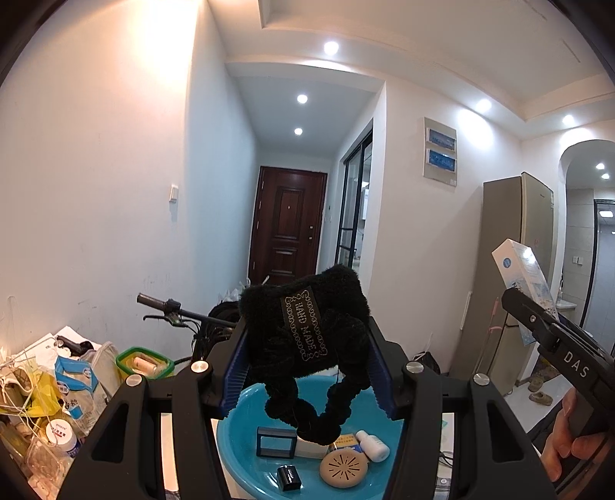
> Give the 3D distance separating the surface at <234, 90> and the surface at <249, 87>. Give it in feet. Reply in plain English.
The surface at <234, 90> and the surface at <249, 87> sit about 0.6 feet from each other.
> whether the surface at <220, 263> is farther from the viewer than the surface at <241, 267>
No.
> For this image, determine the depth of the surface at <248, 218>. Give it in feet. Reply in plain English.
Relative to the camera, the surface at <248, 218> sits at a depth of 11.8 feet.
> What is the depth value of the surface at <296, 335>? Give it in feet. Reply in plain English.
The depth of the surface at <296, 335> is 0.3 feet.
> the surface at <285, 357> vs the surface at <249, 87>, which is further away
Reply in plain English.
Seen from the camera, of the surface at <285, 357> and the surface at <249, 87> the further one is the surface at <249, 87>.
> What's the distance to the surface at <234, 90> from the camera position? Give it in feet. Reply in plain English.
The distance from the camera to the surface at <234, 90> is 5.5 feet.
